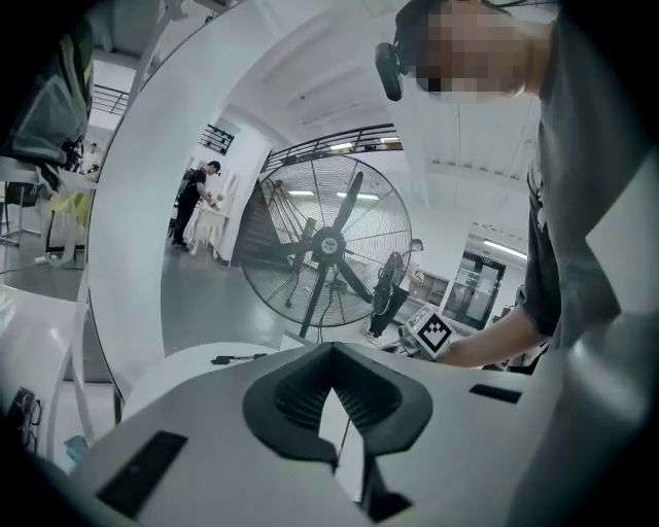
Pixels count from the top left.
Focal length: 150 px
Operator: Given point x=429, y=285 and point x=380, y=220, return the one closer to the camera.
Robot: That's point x=380, y=220.
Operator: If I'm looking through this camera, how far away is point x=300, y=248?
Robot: About 0.65 meters.
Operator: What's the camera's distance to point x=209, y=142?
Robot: 3.04 meters from the camera.
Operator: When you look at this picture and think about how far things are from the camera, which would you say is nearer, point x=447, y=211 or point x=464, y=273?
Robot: The nearer one is point x=447, y=211.
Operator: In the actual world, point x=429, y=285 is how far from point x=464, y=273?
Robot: Just about 2.05 meters.
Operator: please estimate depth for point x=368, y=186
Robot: Looks like 0.62 meters.
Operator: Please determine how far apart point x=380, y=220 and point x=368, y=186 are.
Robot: They're about 0.16 meters apart.
